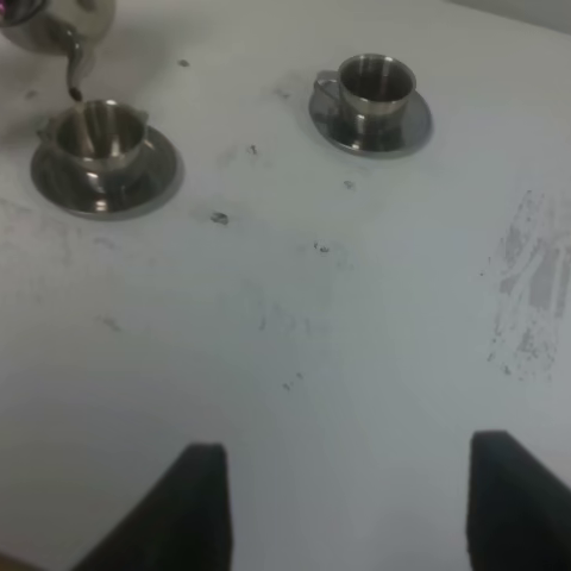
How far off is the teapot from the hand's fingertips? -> 39.8 cm.
